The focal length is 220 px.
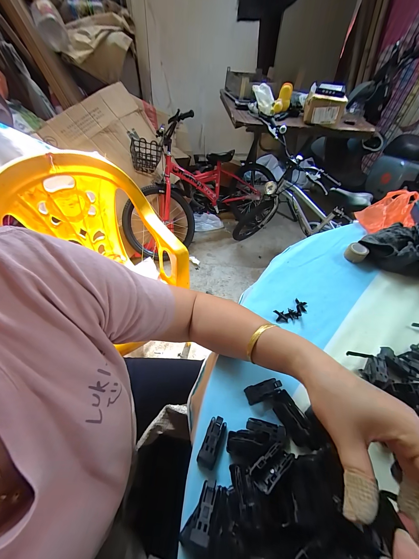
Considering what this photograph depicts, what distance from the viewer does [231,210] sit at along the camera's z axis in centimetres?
194.3

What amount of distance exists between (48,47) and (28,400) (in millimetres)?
2621

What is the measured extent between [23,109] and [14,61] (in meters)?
0.277

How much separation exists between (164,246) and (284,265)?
0.552m

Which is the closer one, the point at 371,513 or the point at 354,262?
the point at 371,513

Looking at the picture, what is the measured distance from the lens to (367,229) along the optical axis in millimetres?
534

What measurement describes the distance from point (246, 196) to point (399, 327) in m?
1.675

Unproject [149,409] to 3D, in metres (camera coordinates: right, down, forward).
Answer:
(-0.152, 0.331, 0.557)

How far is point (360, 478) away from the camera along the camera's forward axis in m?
0.154

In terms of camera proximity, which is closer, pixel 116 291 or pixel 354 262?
pixel 116 291

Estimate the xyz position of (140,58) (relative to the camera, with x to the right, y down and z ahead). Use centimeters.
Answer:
(-64.8, -207.2, 205.1)

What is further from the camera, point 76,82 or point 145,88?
point 145,88

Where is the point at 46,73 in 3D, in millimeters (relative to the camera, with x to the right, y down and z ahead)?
(-1224, -1546, 1638)

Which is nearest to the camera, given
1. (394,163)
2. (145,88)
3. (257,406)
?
(257,406)

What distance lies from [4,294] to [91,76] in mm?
2389

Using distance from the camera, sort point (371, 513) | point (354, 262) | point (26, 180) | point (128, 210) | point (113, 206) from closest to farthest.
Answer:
point (371, 513) < point (354, 262) < point (26, 180) < point (113, 206) < point (128, 210)

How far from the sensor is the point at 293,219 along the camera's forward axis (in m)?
2.145

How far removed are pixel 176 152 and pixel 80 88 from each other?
0.882 m

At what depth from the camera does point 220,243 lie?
5.895 ft

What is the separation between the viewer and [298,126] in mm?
1363

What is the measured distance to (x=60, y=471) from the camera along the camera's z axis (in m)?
0.204

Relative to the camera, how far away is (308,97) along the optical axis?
1.379m

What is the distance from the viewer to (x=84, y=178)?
0.813 meters
